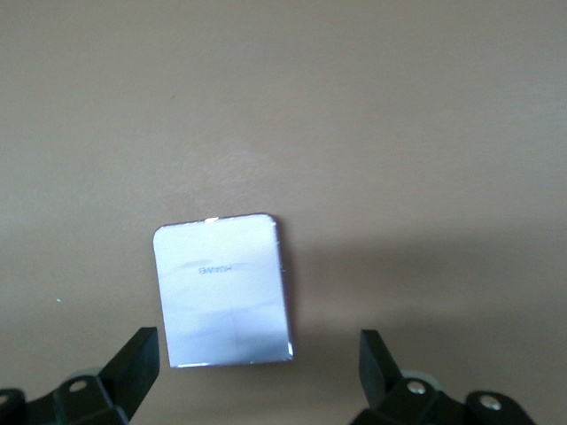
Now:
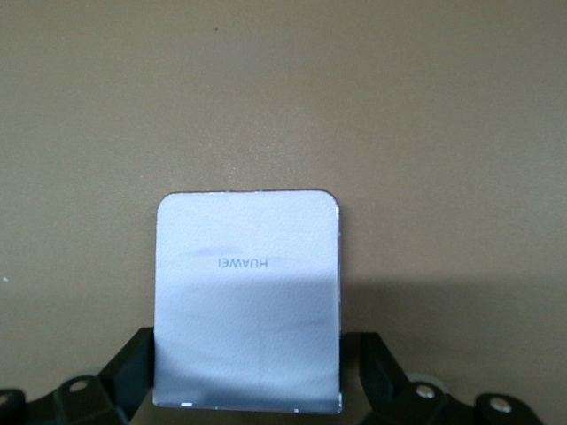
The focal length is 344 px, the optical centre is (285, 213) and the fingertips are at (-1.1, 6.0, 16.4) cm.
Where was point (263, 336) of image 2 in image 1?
[234, 316]
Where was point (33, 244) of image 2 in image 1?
[72, 273]
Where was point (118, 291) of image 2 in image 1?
[136, 297]
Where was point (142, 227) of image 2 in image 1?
[145, 252]
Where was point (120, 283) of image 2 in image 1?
[137, 292]
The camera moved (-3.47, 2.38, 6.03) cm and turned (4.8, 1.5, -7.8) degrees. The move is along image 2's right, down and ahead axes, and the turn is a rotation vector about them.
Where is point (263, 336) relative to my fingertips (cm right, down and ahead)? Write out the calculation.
In image 1: (234, 316)
Lens distortion: small
Corrected for the turn = (234, 316) rotated by (-4.8, -1.5, 7.8) degrees = (207, 340)
Disparity in x = 207 - 263 = -56 px
Pixels from centre = 207 - 285 = -78 px
Depth = (focal length * move right - pixels from centre * move ahead) / disparity = (344 * (-3.47) - (-78) * 6.03) / (-56) = (-1193.68 - (-470.34)) / (-56) = -723.34 / (-56) = 12.9 cm
Right of the camera = (x - centre x) * depth / focal length = (263 - 285) * 12.9 / 344 = -0.8 cm
Down from the camera = (y - centre y) * depth / focal length = (336 - 213) * 12.9 / 344 = 4.6 cm
Offset = (right, down, depth) - fingertips = (-0.8, 4.6, 12.9) - (-1.1, 6.0, 16.4) = (0.3, -1.4, -3.5) cm
Between the fingers? maybe
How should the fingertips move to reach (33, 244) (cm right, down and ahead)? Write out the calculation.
In image 1: (72, 273)
Lens distortion: small
Corrected for the turn = (72, 273) rotated by (-4.8, -1.5, 7.8) degrees = (48, 273)
Disparity in y = 273 - 244 = 29 px
Pixels from centre = 273 - 213 = 60 px
Depth = (focal length * move down - pixels from centre * move ahead) / disparity = (344 * 2.38 - 60 * 6.03) / 29 = (818.72 - 361.8) / 29 = 456.92 / 29 = 15.8 cm
Right of the camera ≈ -11.8 cm
Down from the camera ≈ 1.4 cm
Offset = (right, down, depth) - fingertips = (-11.8, 1.4, 15.8) - (-1.1, 6.0, 16.4) = (-10.7, -4.6, -0.6) cm
Between the fingers? no
